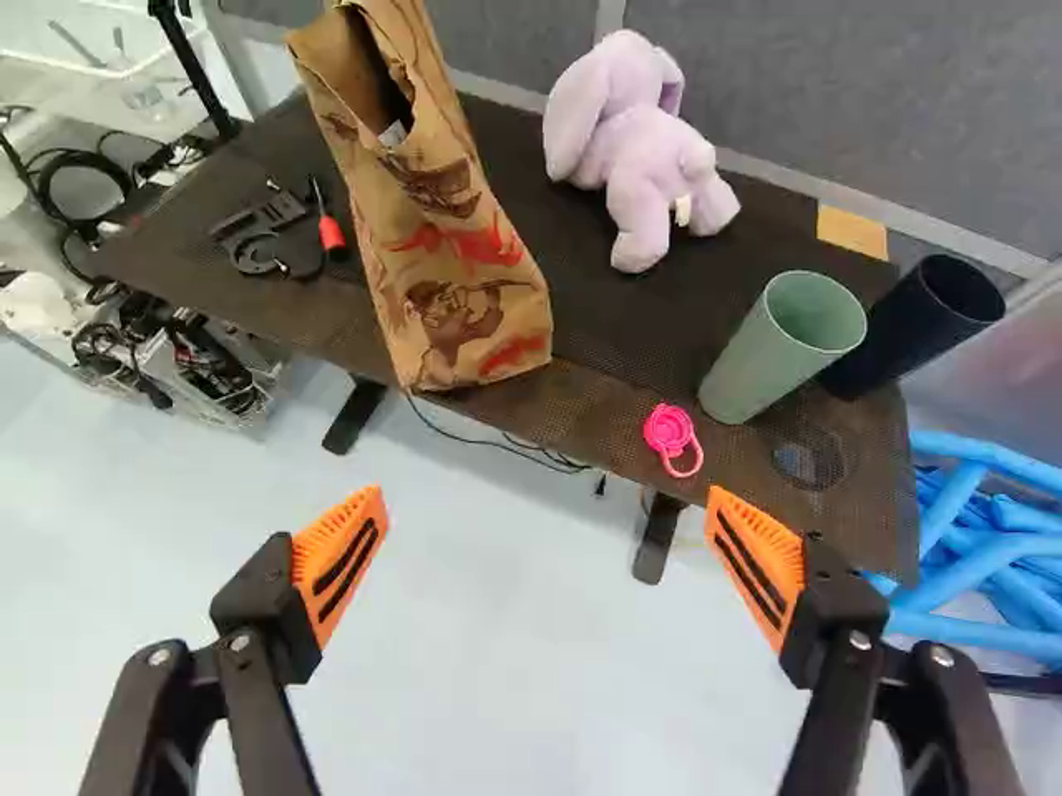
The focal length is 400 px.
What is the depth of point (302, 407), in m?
1.14
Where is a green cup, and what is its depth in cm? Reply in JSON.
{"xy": [784, 345], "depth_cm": 34.6}
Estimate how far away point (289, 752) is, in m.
0.08
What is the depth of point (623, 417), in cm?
47.9
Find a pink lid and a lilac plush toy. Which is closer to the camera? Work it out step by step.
Pink lid: pixel (669, 431), depth ≈ 45.6 cm
Lilac plush toy: pixel (641, 140), depth ≈ 51.7 cm
Compare the depths: 45.6 < 51.7
Answer: pink lid
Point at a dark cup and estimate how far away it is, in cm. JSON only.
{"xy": [913, 324], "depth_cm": 40.1}
